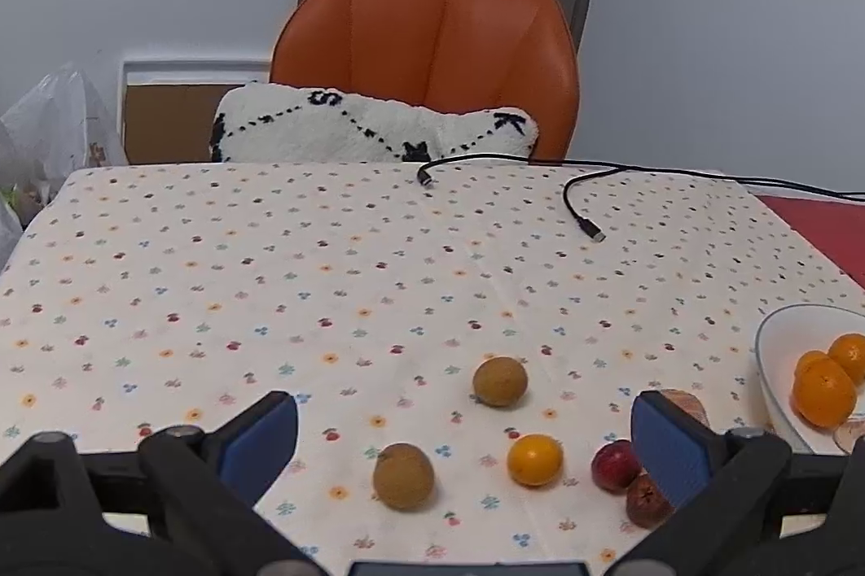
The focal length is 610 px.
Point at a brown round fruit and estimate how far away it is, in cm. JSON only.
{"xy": [502, 379], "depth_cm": 29.9}
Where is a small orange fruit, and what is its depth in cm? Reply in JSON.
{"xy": [850, 350], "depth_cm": 34.0}
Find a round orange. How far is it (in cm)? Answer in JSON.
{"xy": [534, 460], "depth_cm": 25.8}
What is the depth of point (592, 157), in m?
1.789
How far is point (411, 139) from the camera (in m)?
0.863
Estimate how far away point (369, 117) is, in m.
0.852
